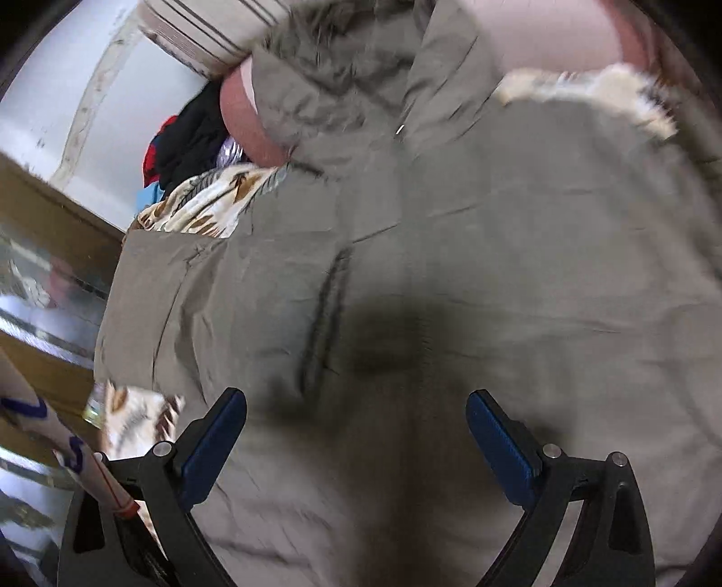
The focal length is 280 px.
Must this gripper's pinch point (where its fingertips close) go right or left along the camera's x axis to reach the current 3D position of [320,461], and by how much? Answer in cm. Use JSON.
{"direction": "left", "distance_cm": 2.4}

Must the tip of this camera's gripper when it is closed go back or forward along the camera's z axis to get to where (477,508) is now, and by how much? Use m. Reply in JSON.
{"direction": "back", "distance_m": 0.027}

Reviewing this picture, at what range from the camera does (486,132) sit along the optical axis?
0.180m

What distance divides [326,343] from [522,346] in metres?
0.123

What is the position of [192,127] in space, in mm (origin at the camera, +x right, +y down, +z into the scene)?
(-376, -421, 446)

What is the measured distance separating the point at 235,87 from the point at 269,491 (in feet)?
1.838

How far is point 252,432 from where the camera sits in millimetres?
183

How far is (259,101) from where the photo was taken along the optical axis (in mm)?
236

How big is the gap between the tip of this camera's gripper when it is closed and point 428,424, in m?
0.044

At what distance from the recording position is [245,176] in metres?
0.435

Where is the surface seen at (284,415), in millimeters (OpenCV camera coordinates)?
(-50, 71, 177)

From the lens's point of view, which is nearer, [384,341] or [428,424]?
[428,424]

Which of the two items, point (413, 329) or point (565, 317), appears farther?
point (413, 329)

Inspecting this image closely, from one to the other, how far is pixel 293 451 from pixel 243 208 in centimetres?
33.6

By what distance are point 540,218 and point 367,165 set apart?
158 millimetres

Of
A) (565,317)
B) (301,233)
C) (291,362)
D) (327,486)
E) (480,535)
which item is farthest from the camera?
(301,233)

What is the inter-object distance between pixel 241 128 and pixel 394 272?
42.0 cm

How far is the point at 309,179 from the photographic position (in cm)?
26.8

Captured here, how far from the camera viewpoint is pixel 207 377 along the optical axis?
206 mm

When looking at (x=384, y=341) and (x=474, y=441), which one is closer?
(x=474, y=441)

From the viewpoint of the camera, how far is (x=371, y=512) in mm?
126

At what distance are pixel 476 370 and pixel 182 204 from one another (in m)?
0.619

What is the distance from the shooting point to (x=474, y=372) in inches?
5.35

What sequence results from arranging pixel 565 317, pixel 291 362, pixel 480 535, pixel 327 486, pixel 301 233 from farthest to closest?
pixel 301 233
pixel 291 362
pixel 327 486
pixel 565 317
pixel 480 535

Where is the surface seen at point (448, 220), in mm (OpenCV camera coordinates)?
(63, -63, 176)

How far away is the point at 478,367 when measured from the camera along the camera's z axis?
13.6cm

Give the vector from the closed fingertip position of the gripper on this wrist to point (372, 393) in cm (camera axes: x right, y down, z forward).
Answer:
(0.8, 1.1, 3.0)
